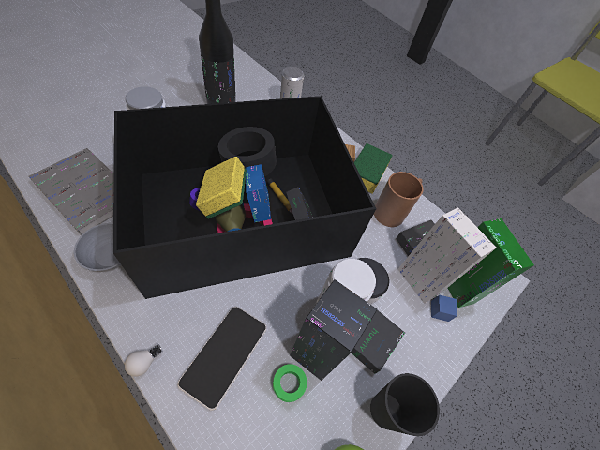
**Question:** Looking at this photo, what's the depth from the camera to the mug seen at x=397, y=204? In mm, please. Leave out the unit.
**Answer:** 689

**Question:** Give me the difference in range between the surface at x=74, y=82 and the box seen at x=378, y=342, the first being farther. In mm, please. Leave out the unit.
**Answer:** 313

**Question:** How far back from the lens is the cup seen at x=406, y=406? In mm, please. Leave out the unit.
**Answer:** 532

